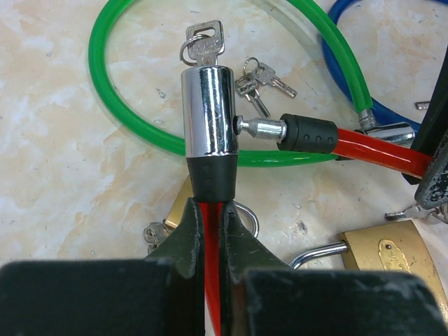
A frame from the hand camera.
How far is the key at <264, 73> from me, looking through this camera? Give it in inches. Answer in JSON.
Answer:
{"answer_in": 10}
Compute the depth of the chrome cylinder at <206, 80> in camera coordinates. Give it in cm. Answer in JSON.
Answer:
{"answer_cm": 13}
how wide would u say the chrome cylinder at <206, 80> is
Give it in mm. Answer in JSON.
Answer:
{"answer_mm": 23}
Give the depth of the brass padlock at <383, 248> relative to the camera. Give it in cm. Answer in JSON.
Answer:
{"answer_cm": 19}
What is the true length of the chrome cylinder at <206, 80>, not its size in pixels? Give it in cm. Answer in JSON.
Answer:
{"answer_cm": 4}
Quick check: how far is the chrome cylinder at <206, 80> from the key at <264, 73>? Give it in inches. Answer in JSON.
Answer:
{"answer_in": 5}
